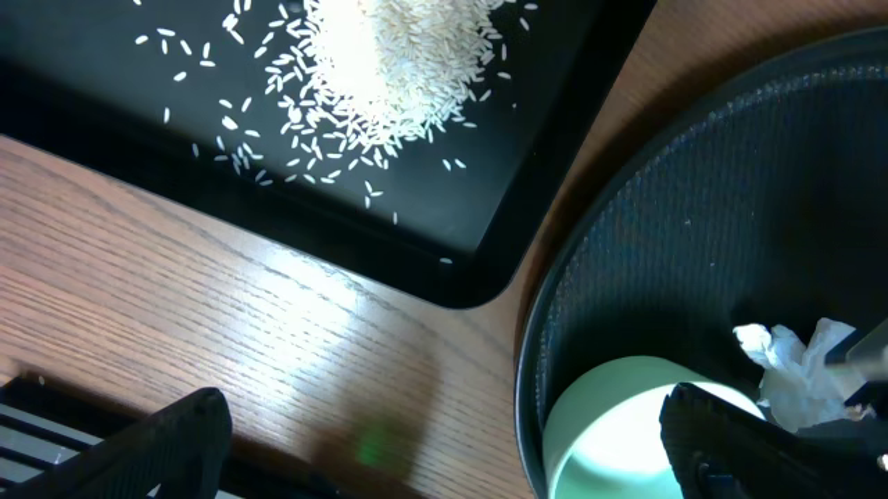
Which direction and how far sideways to align the fingertips with the round tray at <729, 236>?
154 mm right.
How far forward until the jaws are level with the tissue?
113 mm.
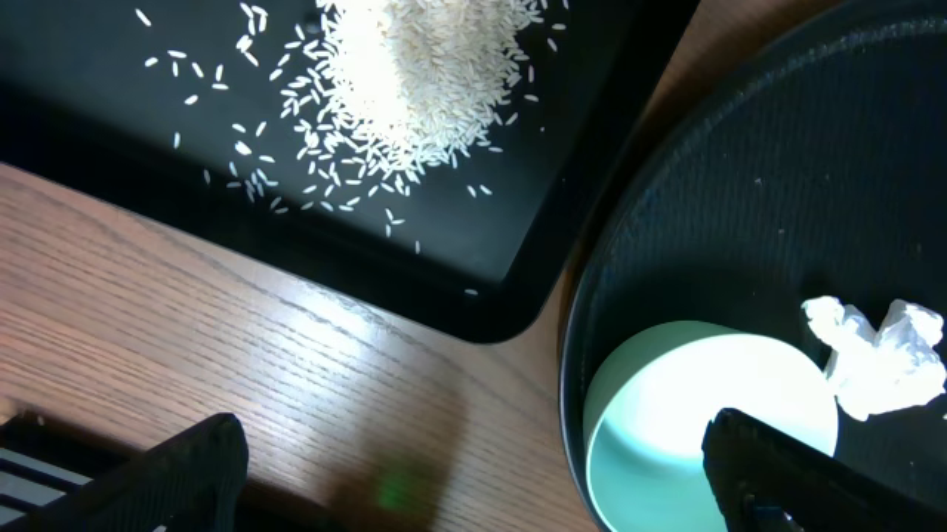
Which direction and how far sideways to align the fingertips with the shallow black tray at <93, 111>?
164 mm left.
How far forward until the jaws are level with the shallow black tray at <93, 111>?
142 mm.
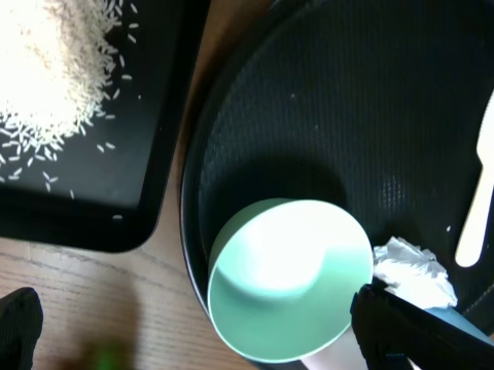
Which direction and how far sideways to align the fingertips with the shallow black tray at <105, 221>?
65 mm left.
How far forward until the jaws are level with the shallow black tray at <105, 221>?
130 mm.
